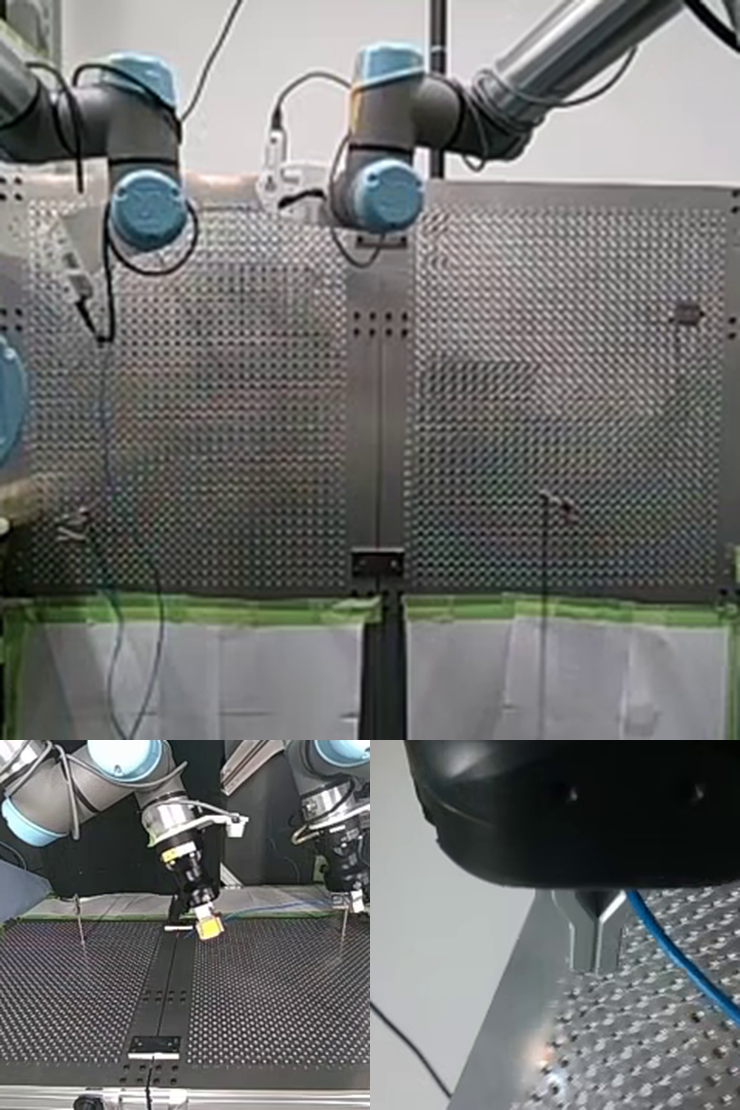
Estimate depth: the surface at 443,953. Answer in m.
1.239 meters

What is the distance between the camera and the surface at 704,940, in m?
0.429 meters

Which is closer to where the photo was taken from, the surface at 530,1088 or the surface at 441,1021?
the surface at 530,1088

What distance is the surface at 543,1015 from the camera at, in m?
0.432 meters

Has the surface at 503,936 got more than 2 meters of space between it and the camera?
no

